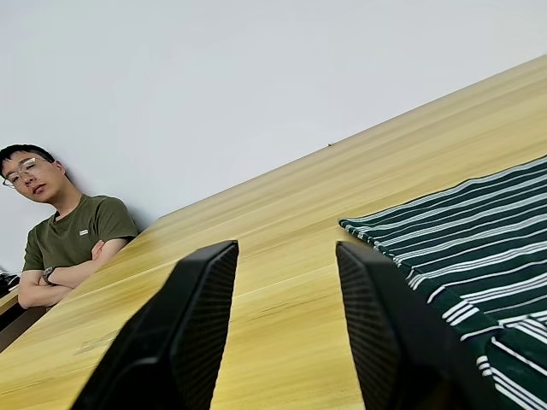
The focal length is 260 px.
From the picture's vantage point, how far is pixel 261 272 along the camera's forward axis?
1.127 feet

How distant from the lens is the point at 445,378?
1.78 inches

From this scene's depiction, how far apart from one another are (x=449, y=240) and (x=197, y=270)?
261mm

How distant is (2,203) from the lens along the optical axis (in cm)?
97.1

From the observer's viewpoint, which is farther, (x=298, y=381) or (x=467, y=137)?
(x=467, y=137)

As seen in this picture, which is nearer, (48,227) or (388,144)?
(388,144)

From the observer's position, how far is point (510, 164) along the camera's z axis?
33.2cm

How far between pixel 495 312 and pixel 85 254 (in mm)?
1068

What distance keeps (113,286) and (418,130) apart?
0.726 meters

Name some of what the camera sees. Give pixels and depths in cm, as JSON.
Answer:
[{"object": "T-shirt", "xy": [461, 248], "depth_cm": 23.6}]

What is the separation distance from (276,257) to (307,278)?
0.247ft

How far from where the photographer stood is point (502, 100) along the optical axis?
0.539m

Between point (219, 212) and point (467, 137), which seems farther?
point (219, 212)

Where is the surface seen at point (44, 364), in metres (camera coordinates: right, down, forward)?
(-0.315, 0.191, 0.343)

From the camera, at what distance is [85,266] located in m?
0.818

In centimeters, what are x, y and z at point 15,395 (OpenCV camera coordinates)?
(-32.0, 21.1, 30.3)

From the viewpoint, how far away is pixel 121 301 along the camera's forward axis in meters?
0.423

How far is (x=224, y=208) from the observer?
0.679m
